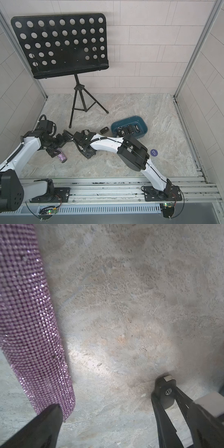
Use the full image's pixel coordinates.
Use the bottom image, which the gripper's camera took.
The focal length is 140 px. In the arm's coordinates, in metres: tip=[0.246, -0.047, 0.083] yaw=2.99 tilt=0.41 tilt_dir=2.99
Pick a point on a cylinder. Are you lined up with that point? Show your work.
Cylinder: pixel (8, 297)
Going straight down, the gripper lands at: (99, 350)
Gap right in the picture ≈ -0.053 m
Gap up in the picture ≈ 0.070 m
Picture right, in the arm's axes = (cos(yaw), sin(yaw)) = (cos(2.99), sin(2.99)) = (-0.989, 0.151)
Picture up, in the arm's axes = (-sin(yaw), cos(yaw)) = (-0.151, -0.989)
Move = gap right * picture right + gap up * picture up = -0.053 * (-0.989, 0.151) + 0.070 * (-0.151, -0.989) = (0.042, -0.077) m
Target = tip + move = (0.246, -0.047) + (0.042, -0.077) = (0.288, -0.124) m
Length of the move = sqrt(0.042^2 + (-0.077)^2) = 0.088 m
Lined up (within 0.02 m)? 0.088 >= 0.02, so no
